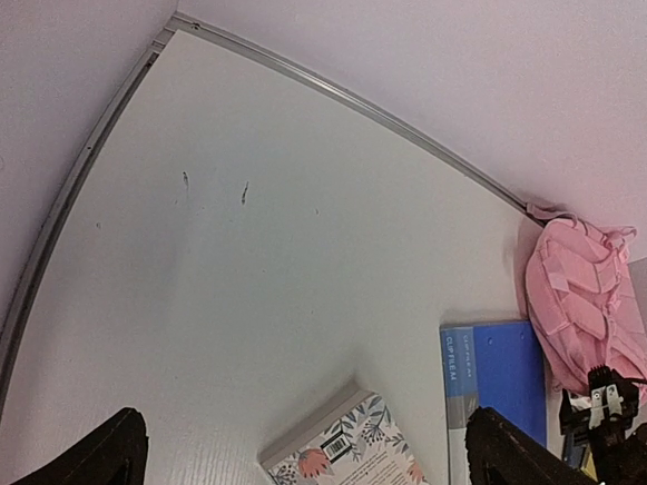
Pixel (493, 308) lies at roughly 0.52 m from the camera.
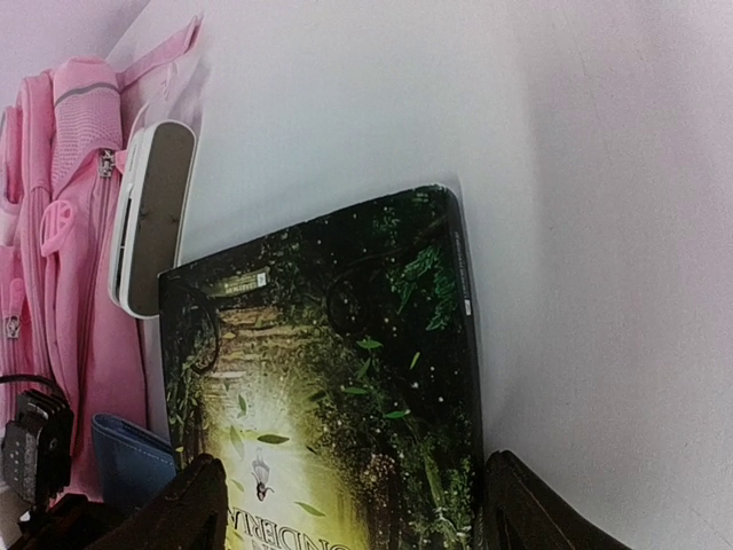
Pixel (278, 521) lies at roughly 0.13 m from the camera.
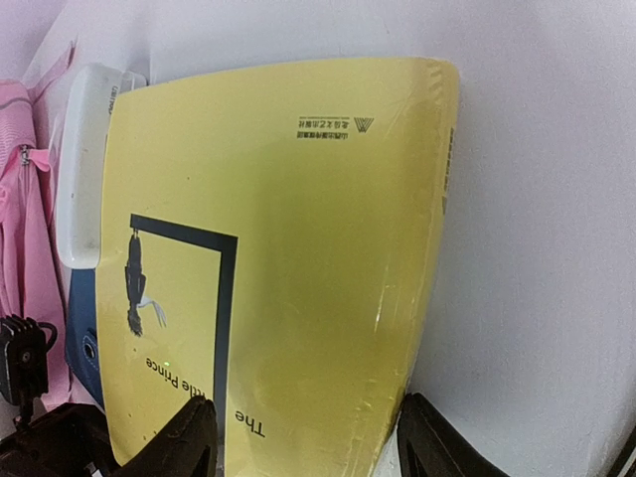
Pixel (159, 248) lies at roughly 0.12 m from the camera.
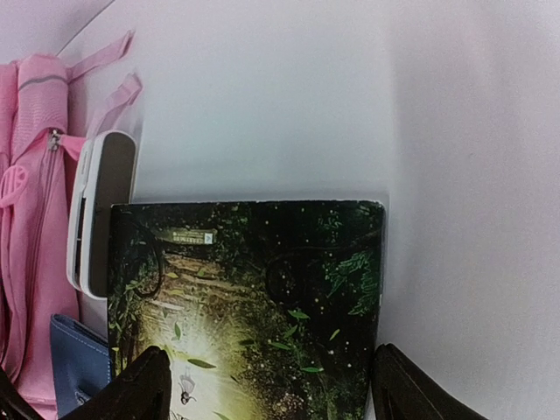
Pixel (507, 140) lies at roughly 0.08 m from the camera.
